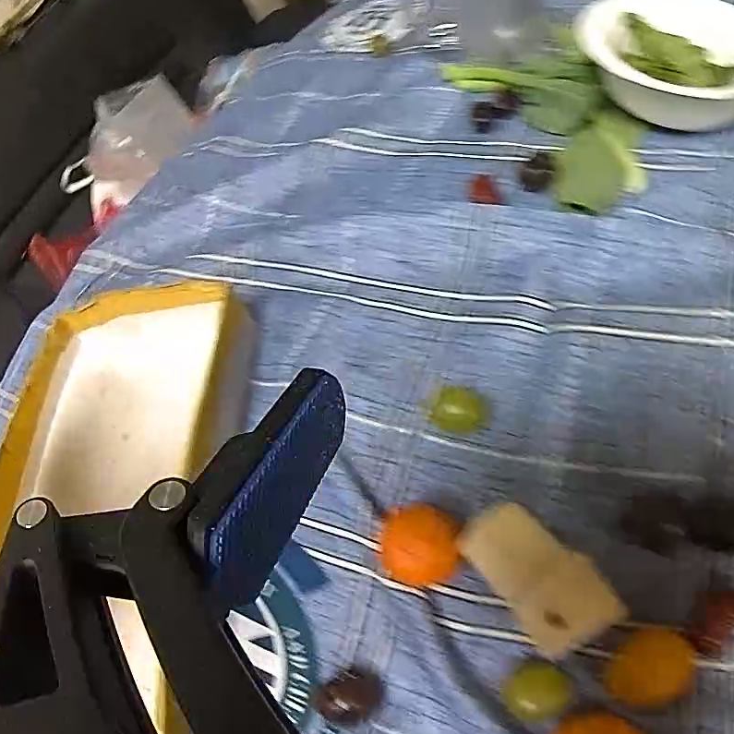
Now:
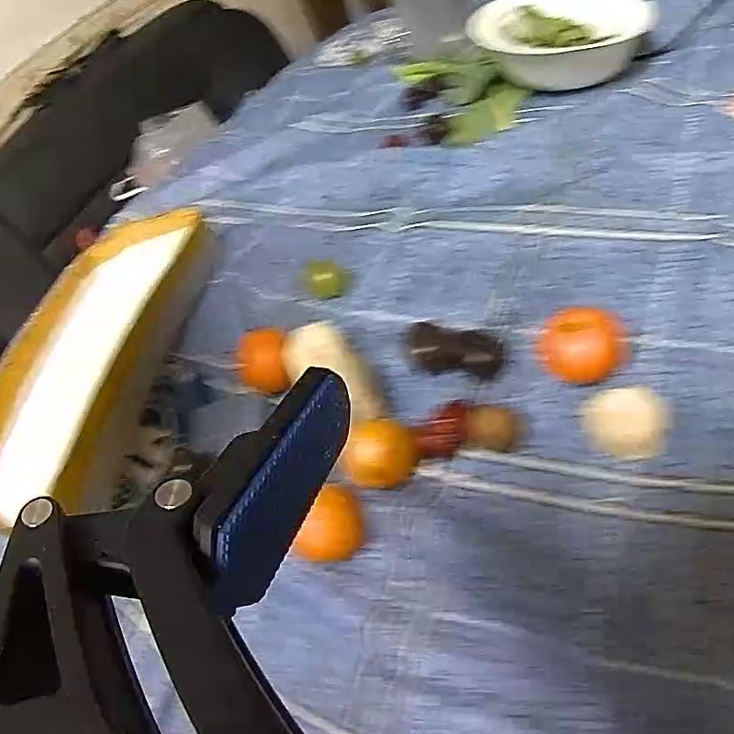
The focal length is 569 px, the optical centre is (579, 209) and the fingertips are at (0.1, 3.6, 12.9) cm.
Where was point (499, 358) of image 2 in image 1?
out of view
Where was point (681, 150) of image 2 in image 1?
out of view
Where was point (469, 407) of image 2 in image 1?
out of view
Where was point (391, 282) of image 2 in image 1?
[557, 415]
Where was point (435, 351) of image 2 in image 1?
[680, 529]
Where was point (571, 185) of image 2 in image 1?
out of view
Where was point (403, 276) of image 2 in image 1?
[572, 406]
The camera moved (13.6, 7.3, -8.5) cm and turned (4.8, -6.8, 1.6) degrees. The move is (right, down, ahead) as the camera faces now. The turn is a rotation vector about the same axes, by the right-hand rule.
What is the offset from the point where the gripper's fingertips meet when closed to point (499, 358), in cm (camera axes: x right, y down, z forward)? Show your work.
In image 1: out of view, so can't triangulate
Depth by eye ≈ 25.5 cm
Right of the camera ≈ -3.7 cm
Down from the camera ≈ 6.9 cm
From the fingertips = (right, down, depth) - fingertips = (-3.7, 6.9, 25.5) - (0.1, 3.6, 12.9) = (-3.8, 3.3, 12.6) cm
Between the fingers? no
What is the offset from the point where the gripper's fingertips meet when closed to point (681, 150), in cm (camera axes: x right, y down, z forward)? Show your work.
In image 1: out of view, so can't triangulate
Depth by eye ≈ 37.4 cm
Right of the camera ≈ 6.9 cm
Down from the camera ≈ -3.9 cm
From the fingertips = (right, down, depth) - fingertips = (6.9, -3.9, 37.4) - (0.1, 3.6, 12.9) = (6.8, -7.5, 24.5) cm
Between the fingers? no
